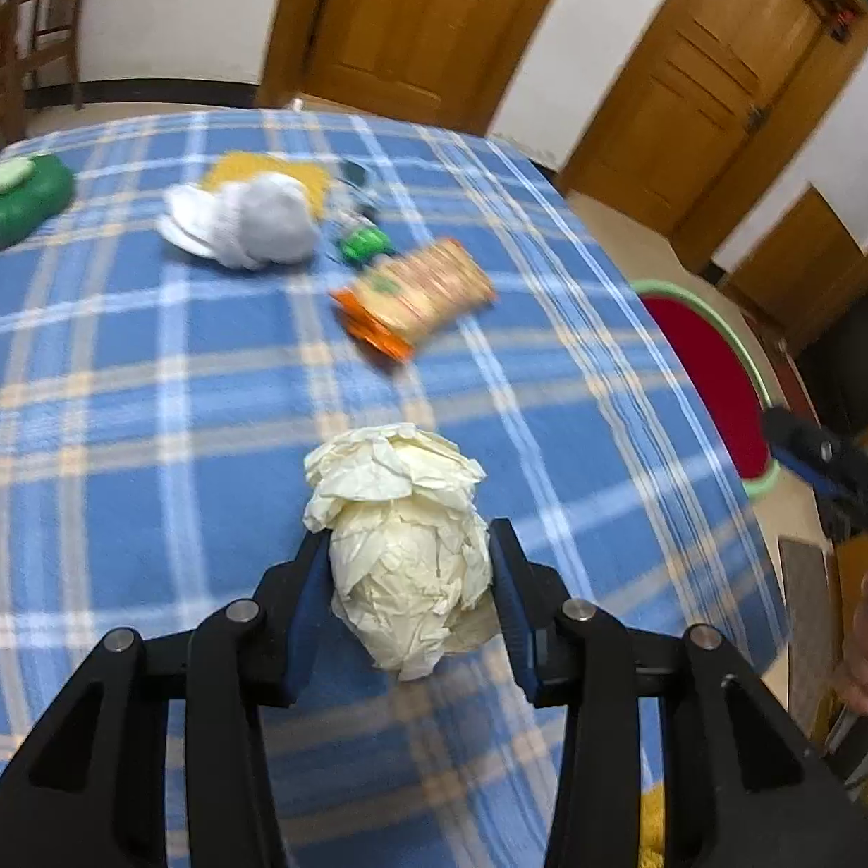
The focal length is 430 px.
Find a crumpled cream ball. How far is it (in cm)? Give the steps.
Position in the image: (405, 551)
Opposite edges: (330, 559), (487, 545)
Size in the image = √((487 − 330)² + (559 − 545)²) = 158 px
True size ≈ 3.9 cm
Distance = focal length × true size ÷ size in the image = 430 × 3.9 ÷ 158 = 10.6 cm
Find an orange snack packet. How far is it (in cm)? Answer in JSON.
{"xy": [422, 294], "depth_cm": 20.6}
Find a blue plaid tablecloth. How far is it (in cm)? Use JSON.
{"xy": [70, 445], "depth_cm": 13.6}
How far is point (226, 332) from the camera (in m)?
0.187
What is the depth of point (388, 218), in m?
0.269
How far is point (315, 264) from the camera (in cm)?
22.6
